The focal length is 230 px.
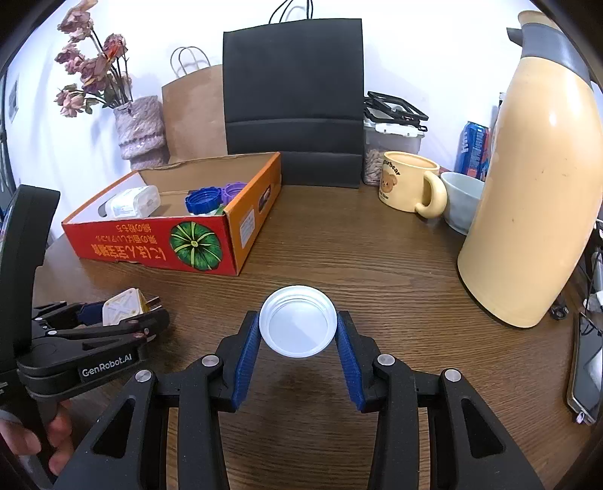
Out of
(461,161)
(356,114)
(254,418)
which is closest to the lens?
(254,418)

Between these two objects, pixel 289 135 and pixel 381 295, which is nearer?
pixel 381 295

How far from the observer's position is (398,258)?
0.239 metres

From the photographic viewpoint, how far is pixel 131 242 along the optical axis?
0.214 m

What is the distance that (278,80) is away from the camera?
311mm

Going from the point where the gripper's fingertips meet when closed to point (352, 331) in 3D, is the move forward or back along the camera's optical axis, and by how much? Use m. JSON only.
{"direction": "back", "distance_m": 0.033}

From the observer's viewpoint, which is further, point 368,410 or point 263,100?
point 263,100

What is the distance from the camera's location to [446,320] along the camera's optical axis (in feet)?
0.556

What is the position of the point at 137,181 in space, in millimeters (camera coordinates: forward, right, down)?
(388, -341, -159)

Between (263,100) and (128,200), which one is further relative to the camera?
(263,100)

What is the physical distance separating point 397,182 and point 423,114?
18.7 cm

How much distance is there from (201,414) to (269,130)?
417 millimetres

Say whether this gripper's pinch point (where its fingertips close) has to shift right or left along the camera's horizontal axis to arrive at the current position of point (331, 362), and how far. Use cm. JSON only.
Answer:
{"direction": "right", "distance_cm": 2.3}

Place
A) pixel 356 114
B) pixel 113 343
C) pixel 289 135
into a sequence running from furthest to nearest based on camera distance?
1. pixel 289 135
2. pixel 356 114
3. pixel 113 343

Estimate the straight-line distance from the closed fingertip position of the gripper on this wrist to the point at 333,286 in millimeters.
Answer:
88

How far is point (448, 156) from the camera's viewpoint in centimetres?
42.3

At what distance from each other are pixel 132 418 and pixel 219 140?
49.4 cm

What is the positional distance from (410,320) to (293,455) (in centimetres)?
13.9

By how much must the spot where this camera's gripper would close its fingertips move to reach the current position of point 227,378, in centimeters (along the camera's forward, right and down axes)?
(-6.1, -2.5, 0.5)

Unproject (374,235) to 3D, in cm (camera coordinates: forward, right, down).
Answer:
(27.7, 9.4, -2.5)

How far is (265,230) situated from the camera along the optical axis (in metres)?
0.293

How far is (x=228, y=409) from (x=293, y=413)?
3.13 inches

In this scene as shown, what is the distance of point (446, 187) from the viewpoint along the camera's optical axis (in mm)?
259

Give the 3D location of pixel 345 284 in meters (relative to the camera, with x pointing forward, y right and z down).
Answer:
(0.213, 0.044, 0.027)

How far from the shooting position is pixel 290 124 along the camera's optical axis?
35.6 cm

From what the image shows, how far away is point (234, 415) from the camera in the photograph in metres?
0.120

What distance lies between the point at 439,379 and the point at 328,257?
0.614 ft
